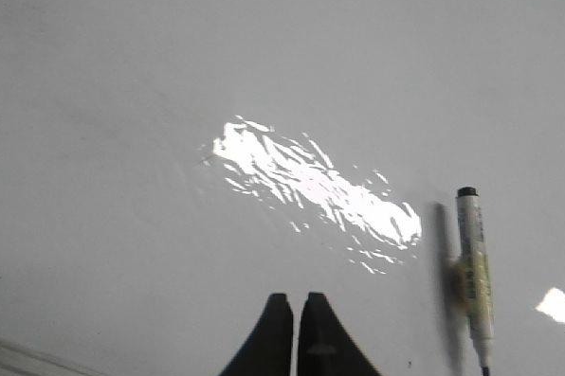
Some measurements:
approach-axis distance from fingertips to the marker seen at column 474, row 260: 19.0 centimeters
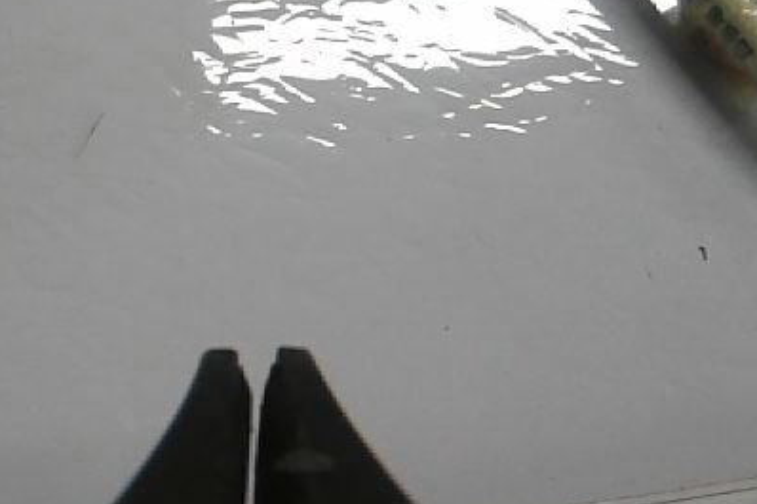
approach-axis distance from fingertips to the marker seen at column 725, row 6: 19.0 centimeters
